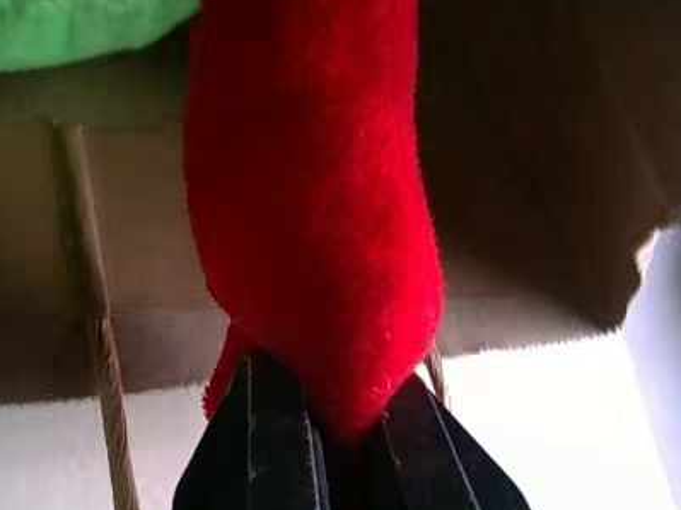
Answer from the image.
the red chili toy seen at (316, 132) observed depth (m): 0.070
pixel (389, 411) range from camera (m): 0.072
closer: pixel (46, 74) or pixel (287, 40): pixel (287, 40)
pixel (202, 63) distance from viewpoint (m): 0.076
